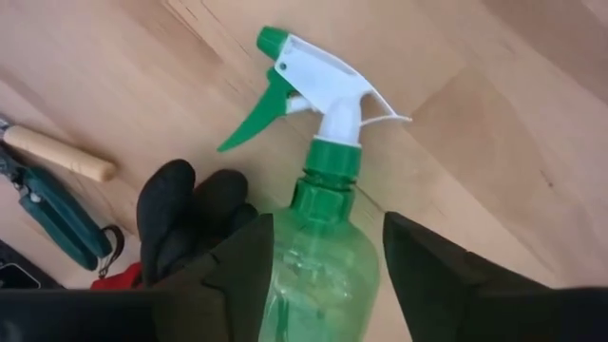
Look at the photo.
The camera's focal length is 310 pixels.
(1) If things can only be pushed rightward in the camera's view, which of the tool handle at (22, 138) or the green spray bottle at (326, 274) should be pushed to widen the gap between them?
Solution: the green spray bottle
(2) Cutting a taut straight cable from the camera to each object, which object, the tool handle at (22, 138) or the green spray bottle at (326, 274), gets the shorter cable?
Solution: the green spray bottle
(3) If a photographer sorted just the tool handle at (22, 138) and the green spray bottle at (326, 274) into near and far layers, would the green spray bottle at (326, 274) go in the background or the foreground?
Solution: the foreground
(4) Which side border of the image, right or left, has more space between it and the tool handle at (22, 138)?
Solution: right
